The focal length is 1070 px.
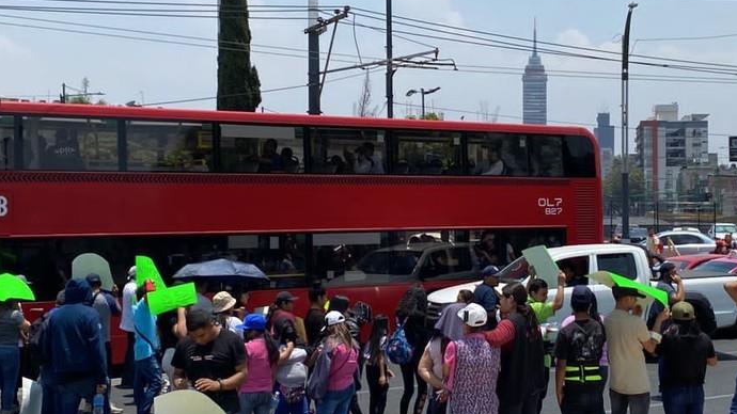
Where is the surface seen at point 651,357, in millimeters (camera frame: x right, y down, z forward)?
(4205, 2252, 15669)

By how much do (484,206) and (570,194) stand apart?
2.00m

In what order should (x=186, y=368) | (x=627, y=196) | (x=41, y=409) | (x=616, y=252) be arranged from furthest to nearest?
(x=627, y=196)
(x=616, y=252)
(x=41, y=409)
(x=186, y=368)

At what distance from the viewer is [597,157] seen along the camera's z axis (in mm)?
20779

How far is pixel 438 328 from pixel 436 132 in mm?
10044

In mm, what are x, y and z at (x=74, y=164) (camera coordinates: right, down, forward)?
(-4246, -612, 15775)

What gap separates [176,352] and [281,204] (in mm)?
9026

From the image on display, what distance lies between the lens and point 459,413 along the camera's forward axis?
7.79m

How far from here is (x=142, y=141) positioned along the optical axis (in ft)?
53.5

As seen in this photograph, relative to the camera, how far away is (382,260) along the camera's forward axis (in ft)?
59.7

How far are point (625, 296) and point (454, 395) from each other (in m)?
1.80

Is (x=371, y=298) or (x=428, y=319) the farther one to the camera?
(x=371, y=298)

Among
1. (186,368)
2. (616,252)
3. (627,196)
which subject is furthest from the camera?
(627,196)

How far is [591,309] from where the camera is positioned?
8252 mm

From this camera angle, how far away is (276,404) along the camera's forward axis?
10320 mm

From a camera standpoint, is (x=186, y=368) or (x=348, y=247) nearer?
(x=186, y=368)

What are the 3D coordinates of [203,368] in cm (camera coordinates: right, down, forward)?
(-122, 120, 806)

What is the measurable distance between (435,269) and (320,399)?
9.28 m

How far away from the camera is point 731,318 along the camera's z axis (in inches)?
718

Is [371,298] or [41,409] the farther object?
[371,298]

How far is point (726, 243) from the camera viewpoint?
27066 mm

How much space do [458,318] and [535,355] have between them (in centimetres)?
93

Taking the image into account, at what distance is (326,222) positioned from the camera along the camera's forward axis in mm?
17622
